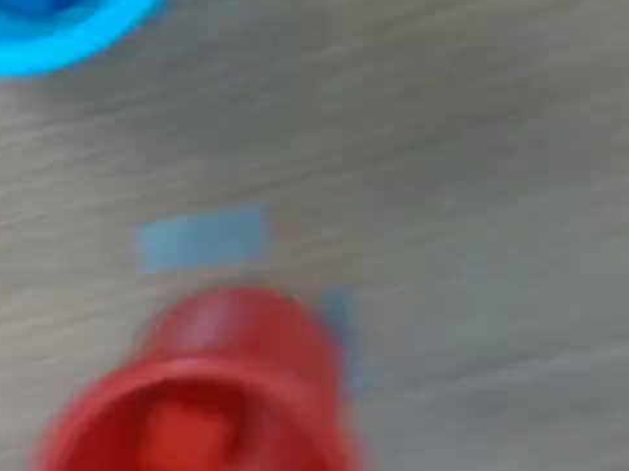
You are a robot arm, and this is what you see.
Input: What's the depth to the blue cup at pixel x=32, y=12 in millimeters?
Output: 225 mm
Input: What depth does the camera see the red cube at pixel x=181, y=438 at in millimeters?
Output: 263 mm
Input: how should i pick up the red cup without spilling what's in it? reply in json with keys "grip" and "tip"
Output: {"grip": "close gently around the sides or pinch the rim", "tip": "keep it from tipping over so the contents stay inside"}
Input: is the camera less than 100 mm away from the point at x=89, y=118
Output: no
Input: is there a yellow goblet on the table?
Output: no, there's no yellow goblet in view.
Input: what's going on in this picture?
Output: it's a blurry view of a greyish wood-look surface with a red cup holding a red block, part of a bright blue container in the corner, and some pieces of blue tape.
